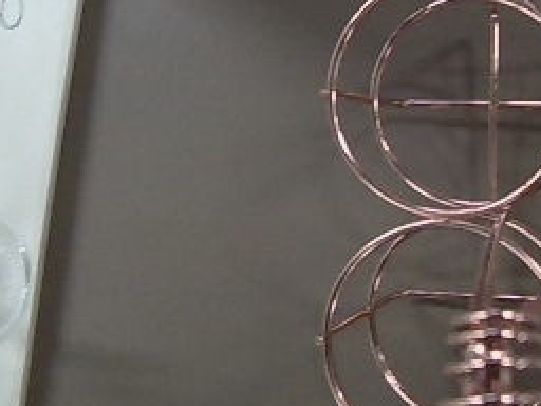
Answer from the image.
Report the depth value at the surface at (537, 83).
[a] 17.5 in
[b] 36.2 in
a
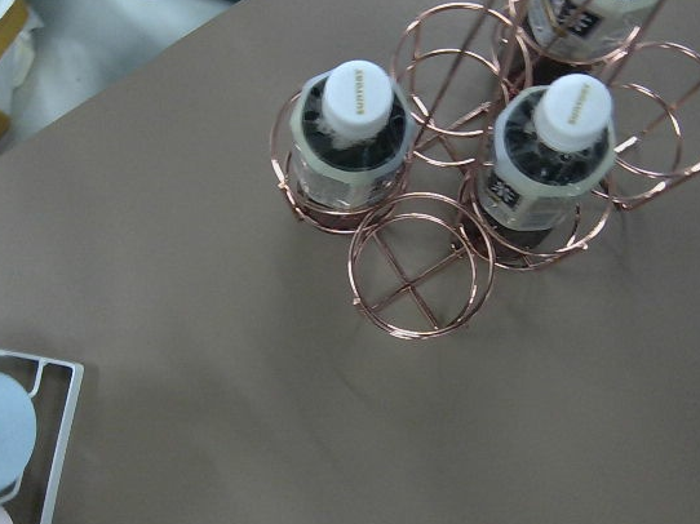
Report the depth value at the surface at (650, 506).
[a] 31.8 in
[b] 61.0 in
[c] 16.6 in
c
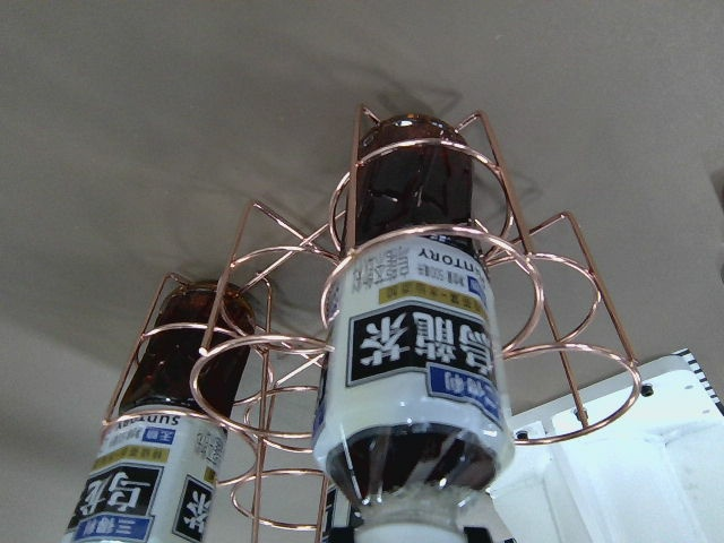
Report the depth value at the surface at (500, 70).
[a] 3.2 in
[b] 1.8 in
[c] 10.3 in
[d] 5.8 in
c
